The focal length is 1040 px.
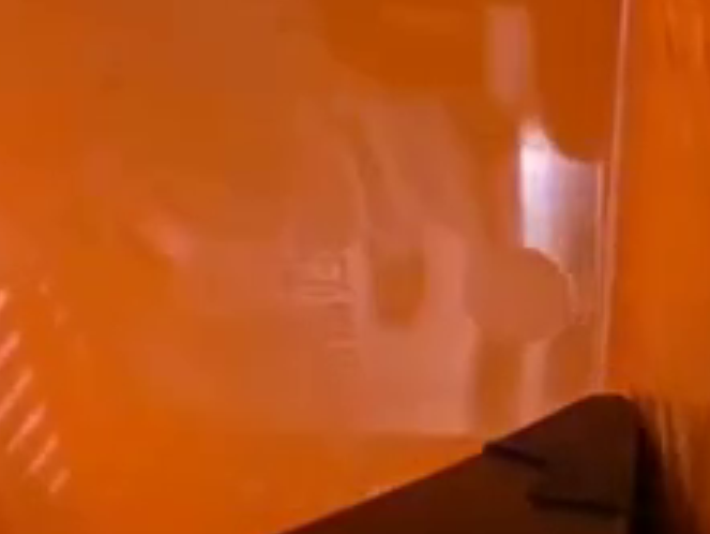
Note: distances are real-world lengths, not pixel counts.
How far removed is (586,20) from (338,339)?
0.214 feet

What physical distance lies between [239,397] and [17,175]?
5.0 cm

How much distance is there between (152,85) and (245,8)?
0.02 m

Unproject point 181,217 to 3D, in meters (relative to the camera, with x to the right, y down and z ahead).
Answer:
(-0.027, -0.008, 0.173)

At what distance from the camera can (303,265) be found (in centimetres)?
17.0

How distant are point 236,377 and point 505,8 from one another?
77 mm

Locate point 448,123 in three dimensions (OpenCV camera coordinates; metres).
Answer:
(0.014, -0.021, 0.154)

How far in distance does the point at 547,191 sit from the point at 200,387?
70mm

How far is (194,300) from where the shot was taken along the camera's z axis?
17.9 cm

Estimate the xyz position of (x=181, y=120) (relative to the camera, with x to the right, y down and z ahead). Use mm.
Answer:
(-26, -22, 167)

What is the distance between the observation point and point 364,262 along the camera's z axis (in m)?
0.17

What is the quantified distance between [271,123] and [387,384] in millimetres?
46

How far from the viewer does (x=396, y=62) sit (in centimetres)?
15.3

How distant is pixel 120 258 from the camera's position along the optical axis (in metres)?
0.18

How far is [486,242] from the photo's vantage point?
15.9cm

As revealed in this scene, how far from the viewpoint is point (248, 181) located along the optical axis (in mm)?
168

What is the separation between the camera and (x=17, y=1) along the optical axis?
0.17 meters

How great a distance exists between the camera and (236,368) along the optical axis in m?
0.18
